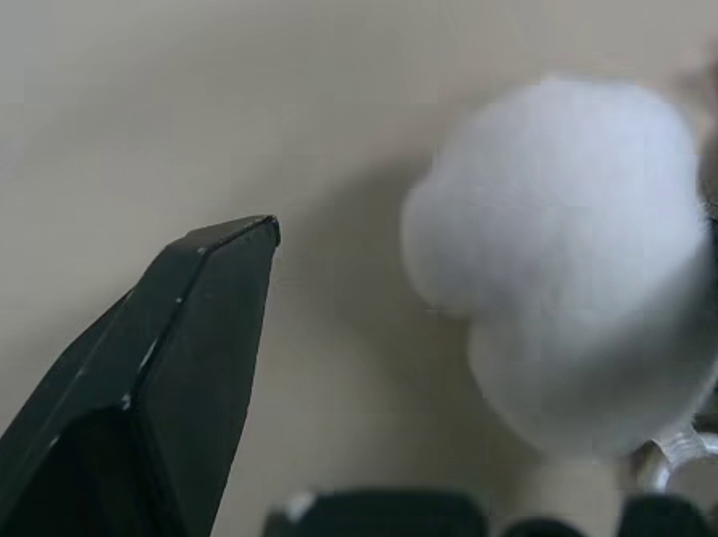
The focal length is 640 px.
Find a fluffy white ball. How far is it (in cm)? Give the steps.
Location: (567, 262)
Endpoints: (530, 84), (590, 456)
Apparent span = √((590 - 530)² + (456 - 84)²) = 377 px
Physical span ≈ 5.7 cm
Distance from the camera = focal length · physical span / apparent span = 640 · 5.7 / 377 = 9.7 cm
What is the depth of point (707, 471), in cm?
10.8
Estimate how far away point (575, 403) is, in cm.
9.2
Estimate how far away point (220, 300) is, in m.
0.076
